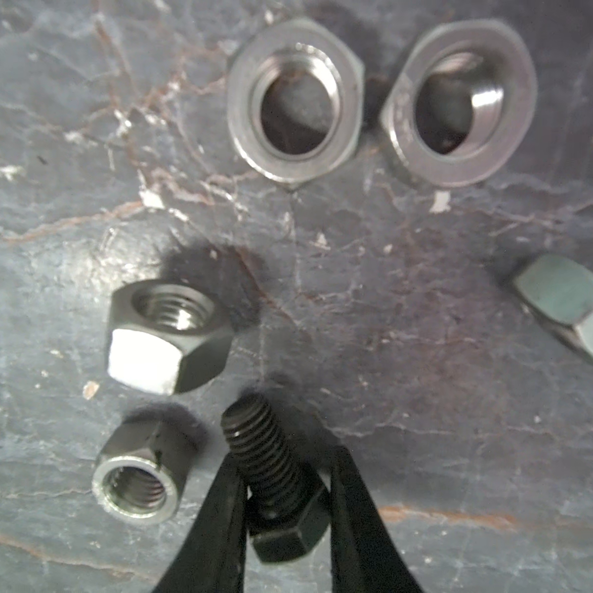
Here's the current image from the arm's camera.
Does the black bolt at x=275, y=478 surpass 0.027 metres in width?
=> no
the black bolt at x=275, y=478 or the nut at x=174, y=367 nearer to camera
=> nut
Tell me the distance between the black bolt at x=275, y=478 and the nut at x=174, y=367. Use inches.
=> 1.6
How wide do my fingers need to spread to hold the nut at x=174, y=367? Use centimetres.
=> 2.3
